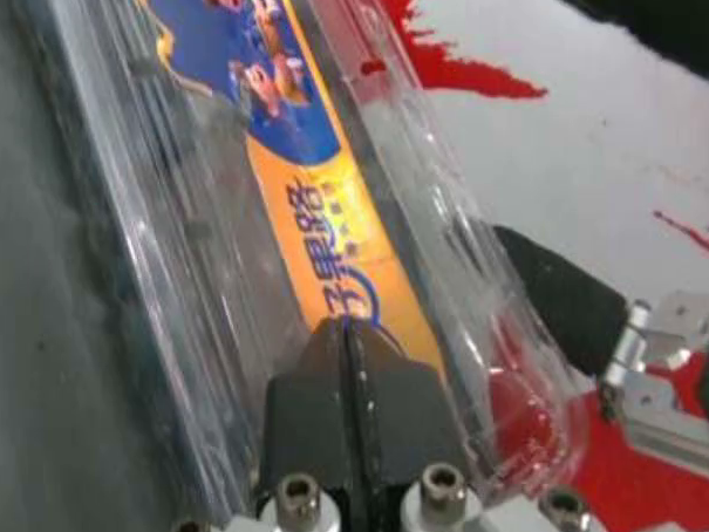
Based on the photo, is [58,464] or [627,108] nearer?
[58,464]

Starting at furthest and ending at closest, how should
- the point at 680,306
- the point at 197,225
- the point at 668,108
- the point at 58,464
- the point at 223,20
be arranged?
the point at 668,108
the point at 680,306
the point at 223,20
the point at 197,225
the point at 58,464

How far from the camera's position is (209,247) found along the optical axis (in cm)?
13.3

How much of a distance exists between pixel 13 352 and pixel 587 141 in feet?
0.702

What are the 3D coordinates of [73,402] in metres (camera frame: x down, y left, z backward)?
(0.022, 0.061, -0.117)

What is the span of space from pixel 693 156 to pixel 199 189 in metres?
0.181

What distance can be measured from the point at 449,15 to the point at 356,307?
0.563 feet

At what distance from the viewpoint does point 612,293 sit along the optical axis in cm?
22.8

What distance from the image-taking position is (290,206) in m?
0.145

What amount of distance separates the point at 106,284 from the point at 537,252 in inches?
6.75

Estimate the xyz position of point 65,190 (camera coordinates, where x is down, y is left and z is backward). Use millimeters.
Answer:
(-15, 74, -140)

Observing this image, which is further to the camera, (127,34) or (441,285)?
(441,285)

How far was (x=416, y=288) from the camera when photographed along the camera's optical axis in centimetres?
16.0

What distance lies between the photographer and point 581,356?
0.228 meters

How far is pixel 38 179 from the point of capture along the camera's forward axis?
13.5 centimetres

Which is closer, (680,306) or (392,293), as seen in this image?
(392,293)

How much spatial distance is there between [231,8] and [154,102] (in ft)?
0.114

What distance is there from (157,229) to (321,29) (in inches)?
2.98

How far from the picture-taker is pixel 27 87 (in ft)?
0.474

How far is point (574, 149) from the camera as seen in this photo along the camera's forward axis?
0.797 feet

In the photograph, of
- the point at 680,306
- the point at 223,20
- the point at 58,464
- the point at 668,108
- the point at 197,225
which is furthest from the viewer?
the point at 668,108

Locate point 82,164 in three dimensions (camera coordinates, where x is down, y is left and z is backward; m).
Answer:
(-0.019, 0.068, -0.137)

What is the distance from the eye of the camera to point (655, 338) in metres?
0.188
